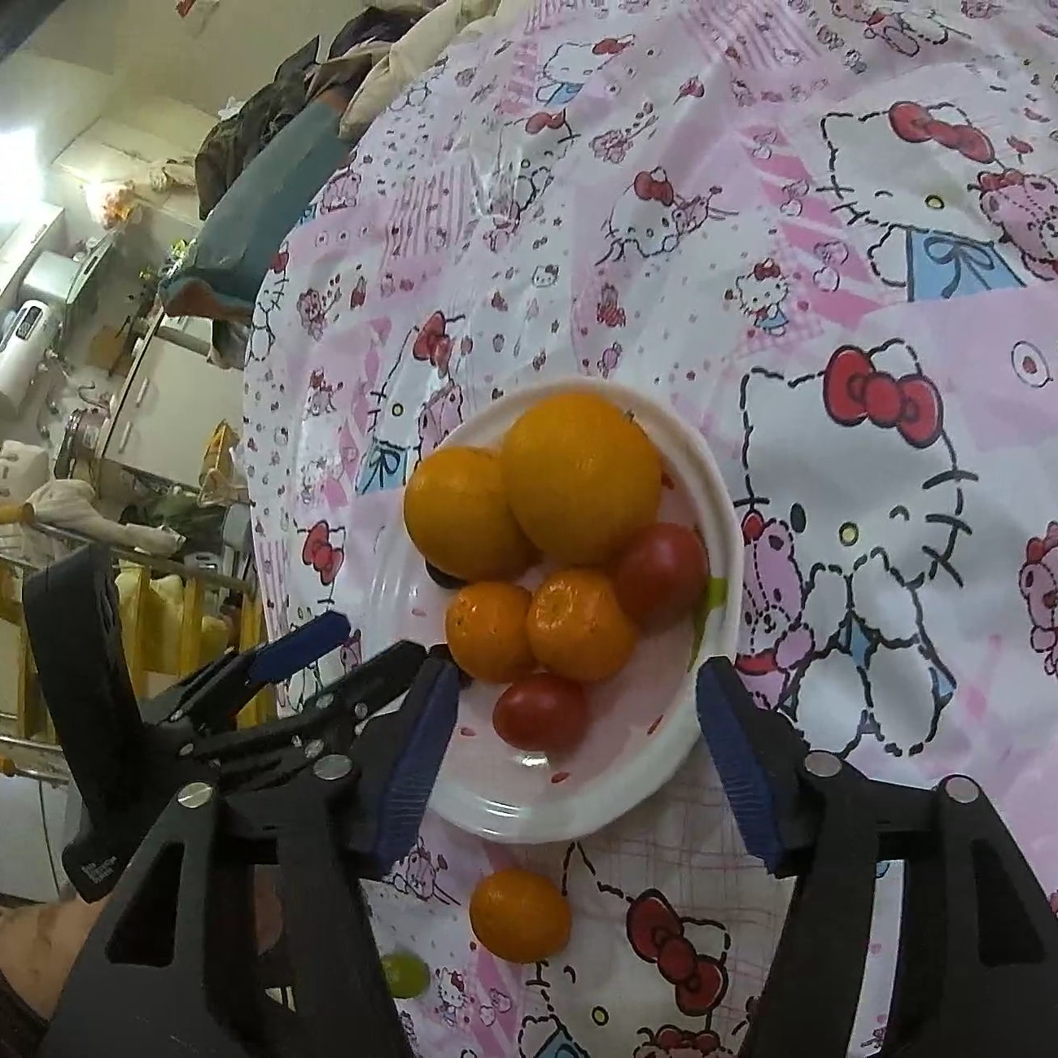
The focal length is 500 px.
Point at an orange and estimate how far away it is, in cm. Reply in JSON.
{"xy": [580, 468], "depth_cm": 16.2}
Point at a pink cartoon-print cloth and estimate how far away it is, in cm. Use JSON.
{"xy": [929, 262], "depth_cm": 13.0}
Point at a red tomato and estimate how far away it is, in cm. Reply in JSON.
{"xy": [539, 714], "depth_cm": 17.7}
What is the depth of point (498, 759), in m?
0.203
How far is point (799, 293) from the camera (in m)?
0.164
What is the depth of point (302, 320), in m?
0.393
